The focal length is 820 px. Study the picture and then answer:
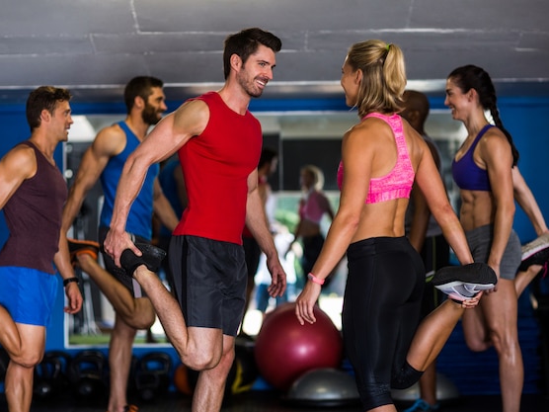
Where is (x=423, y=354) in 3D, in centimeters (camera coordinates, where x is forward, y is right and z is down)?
(320, 57, 57)

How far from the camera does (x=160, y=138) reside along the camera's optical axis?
10.9 ft

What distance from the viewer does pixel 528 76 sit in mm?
5586

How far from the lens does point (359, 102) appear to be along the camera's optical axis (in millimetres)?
3205

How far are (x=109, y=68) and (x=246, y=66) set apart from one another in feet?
7.25

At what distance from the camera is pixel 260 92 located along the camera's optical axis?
353 cm

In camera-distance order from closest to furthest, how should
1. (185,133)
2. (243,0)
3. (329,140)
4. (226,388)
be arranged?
(185,133), (243,0), (226,388), (329,140)

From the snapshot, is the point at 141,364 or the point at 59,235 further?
the point at 141,364

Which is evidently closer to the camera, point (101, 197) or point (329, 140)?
point (101, 197)

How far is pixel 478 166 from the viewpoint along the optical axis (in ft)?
13.7

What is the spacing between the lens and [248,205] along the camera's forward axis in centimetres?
385

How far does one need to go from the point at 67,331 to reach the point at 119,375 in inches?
58.9

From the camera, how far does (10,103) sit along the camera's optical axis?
6.24m

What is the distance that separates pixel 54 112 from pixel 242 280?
4.87 ft

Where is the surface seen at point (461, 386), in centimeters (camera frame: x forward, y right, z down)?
(583, 132, 127)

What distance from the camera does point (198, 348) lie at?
11.1 feet

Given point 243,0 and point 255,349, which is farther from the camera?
point 255,349

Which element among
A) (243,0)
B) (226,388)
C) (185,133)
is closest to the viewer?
(185,133)

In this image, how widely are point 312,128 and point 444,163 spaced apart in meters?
1.73

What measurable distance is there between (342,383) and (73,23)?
2.81m

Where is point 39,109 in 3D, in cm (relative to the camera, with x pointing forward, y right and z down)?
(428, -122, -50)

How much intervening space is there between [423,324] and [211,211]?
0.97 m

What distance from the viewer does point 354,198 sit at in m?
3.00
